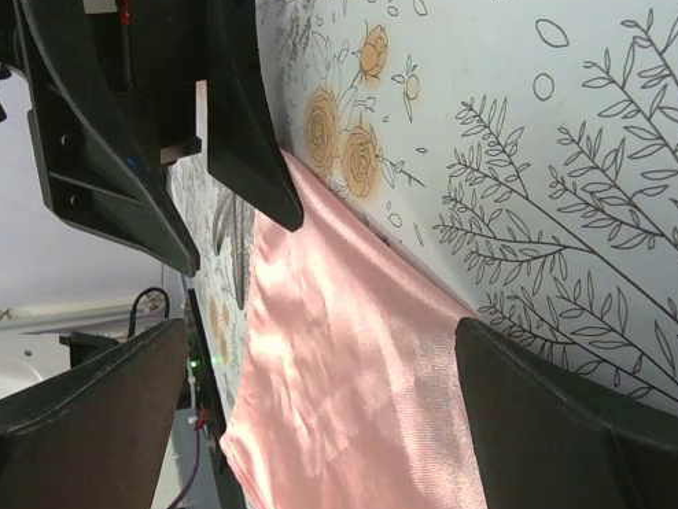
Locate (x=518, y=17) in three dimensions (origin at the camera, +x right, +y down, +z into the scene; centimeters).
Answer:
(4.2, -5.6, 12.8)

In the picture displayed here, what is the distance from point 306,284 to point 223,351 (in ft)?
0.785

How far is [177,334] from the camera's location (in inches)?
5.47

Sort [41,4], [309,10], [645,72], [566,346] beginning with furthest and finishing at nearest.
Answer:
[309,10], [41,4], [566,346], [645,72]

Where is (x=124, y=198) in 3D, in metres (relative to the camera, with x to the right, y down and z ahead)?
(-0.091, -0.024, 0.226)

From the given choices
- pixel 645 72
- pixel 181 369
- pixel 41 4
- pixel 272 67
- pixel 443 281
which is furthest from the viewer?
pixel 272 67

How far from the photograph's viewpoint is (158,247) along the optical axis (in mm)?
230

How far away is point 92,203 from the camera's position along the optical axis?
246mm

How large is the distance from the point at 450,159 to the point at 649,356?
2.97 inches

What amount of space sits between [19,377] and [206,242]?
0.655ft

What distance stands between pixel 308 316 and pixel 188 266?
6.9 centimetres

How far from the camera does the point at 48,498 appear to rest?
0.245 feet

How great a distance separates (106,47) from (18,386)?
1.147ft

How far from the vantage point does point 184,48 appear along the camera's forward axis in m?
0.260

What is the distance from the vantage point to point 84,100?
0.206m

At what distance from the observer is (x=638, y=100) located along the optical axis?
10.2cm

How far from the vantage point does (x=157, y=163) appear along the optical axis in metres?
0.275

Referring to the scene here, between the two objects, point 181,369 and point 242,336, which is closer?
point 181,369

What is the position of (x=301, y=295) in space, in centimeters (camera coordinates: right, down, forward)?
(-1.9, 2.1, 27.1)

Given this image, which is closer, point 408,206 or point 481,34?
point 481,34

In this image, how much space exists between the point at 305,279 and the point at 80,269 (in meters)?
0.671

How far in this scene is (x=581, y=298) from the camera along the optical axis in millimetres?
118

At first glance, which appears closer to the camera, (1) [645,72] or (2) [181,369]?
(1) [645,72]
